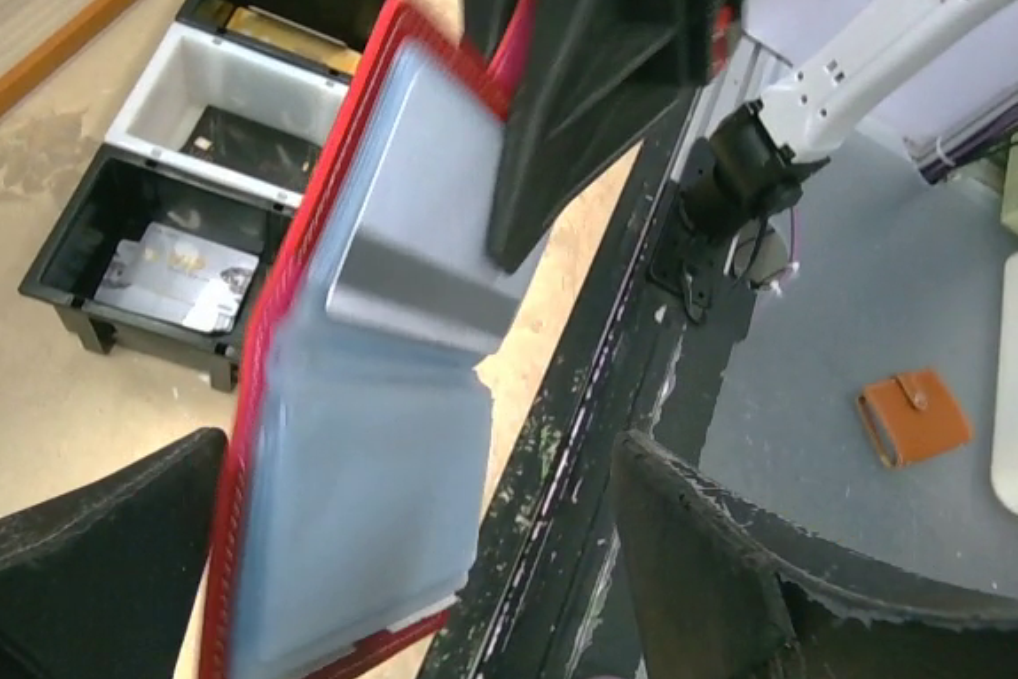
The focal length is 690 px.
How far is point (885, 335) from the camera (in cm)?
70.1
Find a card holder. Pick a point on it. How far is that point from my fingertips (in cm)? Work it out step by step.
Where the fingertips would meet: at (421, 448), depth ≈ 14.8 cm
Card holder: at (914, 415), depth ≈ 64.2 cm
Forward = object depth − fingertip depth = 64.2 − 14.8 = 49.4 cm
Right of the fingertips ≈ 43.6 cm
Down from the fingertips ≈ 5.4 cm
Total distance = √(forward² + right² + down²) = √(49.4² + 43.6² + 5.4²) = 66.1 cm
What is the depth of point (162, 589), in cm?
11.5
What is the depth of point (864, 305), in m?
0.709
